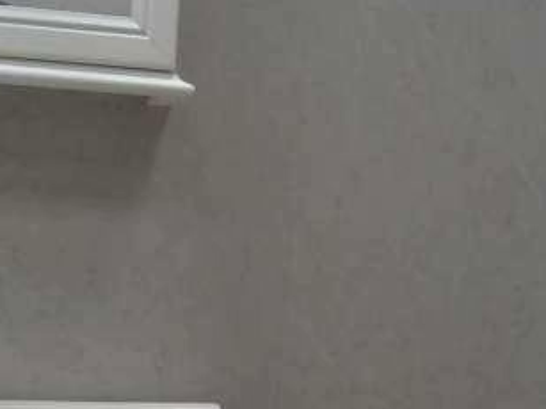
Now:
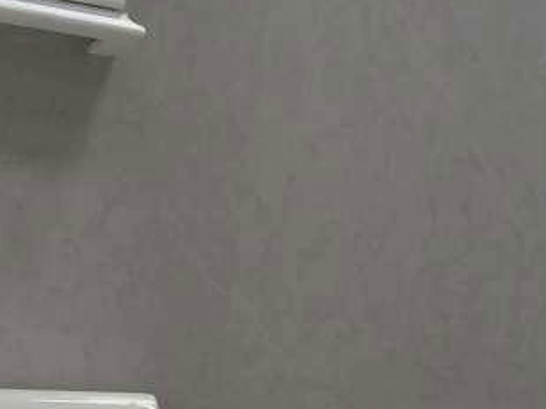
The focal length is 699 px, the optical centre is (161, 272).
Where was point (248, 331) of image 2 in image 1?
[303, 344]
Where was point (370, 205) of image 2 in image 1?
[415, 223]
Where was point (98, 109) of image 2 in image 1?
[158, 153]
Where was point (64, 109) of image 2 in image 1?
[129, 155]
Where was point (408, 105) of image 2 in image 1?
[446, 129]
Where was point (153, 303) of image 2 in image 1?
[215, 322]
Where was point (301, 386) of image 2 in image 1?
[356, 393]
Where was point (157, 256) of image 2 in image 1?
[216, 280]
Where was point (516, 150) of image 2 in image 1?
out of view
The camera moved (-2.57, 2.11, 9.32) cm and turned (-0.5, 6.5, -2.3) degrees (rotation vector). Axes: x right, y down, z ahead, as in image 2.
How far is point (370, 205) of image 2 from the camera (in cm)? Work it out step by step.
Match in image 1: (415, 223)
Lens distortion: small
Without the rotation = (415, 223) rotated by (0.5, -6.5, 2.3) degrees = (330, 227)
Parallax in x = 330 − 370 = -40 px
Pixels from centre = 330 − 161 = 169 px
Depth = (focal length × move right − pixels from centre × move ahead) ÷ parallax = (699 × (-2.57) − 169 × 9.32) ÷ (-40) = (-1796.43 − 1575.08) ÷ (-40) = -3371.51 ÷ (-40) = 84.3 cm
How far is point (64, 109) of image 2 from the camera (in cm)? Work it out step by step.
Match in image 1: (129, 155)
Lens distortion: small
Without the rotation = (129, 155) rotated by (0.5, -6.5, 2.3) degrees = (54, 145)
Parallax in y = 145 − 109 = 36 px
Pixels from centre = 145 − 272 = -127 px
Depth = (focal length × move down − pixels from centre × move ahead) ÷ parallax = (699 × 2.11 − (-127) × 9.32) ÷ 36 = (1474.89 − (-1183.64)) ÷ 36 = 2658.53 ÷ 36 = 73.8 cm
